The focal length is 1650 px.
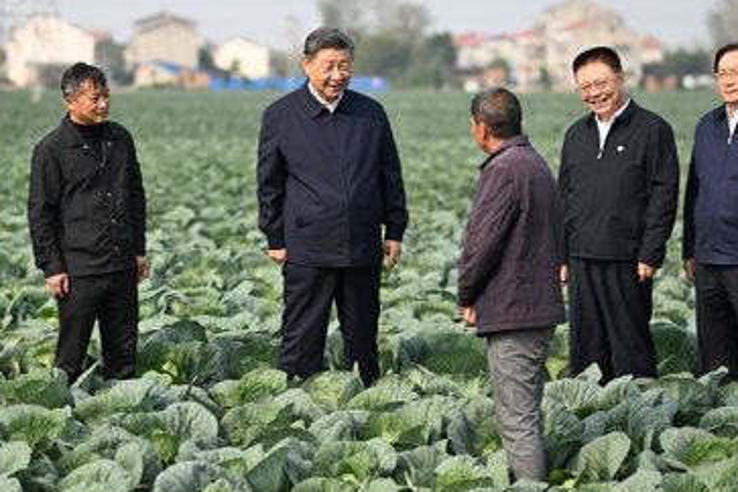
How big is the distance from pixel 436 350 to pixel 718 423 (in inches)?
66.3

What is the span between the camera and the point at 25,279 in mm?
10482

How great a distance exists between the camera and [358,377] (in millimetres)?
6741

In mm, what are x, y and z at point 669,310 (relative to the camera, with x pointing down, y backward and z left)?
(363, -9405, -1707)

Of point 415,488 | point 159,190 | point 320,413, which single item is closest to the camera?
point 415,488

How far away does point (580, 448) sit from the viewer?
5.91 metres

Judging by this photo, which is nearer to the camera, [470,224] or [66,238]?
[470,224]

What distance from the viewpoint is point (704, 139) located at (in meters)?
6.96

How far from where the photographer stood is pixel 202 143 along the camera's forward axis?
34.0m

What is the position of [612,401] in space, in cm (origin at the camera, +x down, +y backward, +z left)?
(60, -644, -95)

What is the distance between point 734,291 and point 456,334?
137 cm

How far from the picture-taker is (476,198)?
5424mm

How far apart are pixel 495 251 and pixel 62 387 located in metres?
1.92

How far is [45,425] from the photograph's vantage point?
5.82 m

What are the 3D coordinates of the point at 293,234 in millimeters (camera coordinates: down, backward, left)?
(-46, -6803, 311)

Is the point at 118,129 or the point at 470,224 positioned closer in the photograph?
the point at 470,224

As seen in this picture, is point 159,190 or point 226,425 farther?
point 159,190

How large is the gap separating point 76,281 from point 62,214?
0.29 m

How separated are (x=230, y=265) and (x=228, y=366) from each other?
3.83 m

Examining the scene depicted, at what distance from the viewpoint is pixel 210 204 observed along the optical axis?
18134 millimetres

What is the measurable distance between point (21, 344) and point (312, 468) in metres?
2.68

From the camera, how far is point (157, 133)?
39941 mm

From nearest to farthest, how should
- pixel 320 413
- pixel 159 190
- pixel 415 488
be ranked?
pixel 415 488 → pixel 320 413 → pixel 159 190
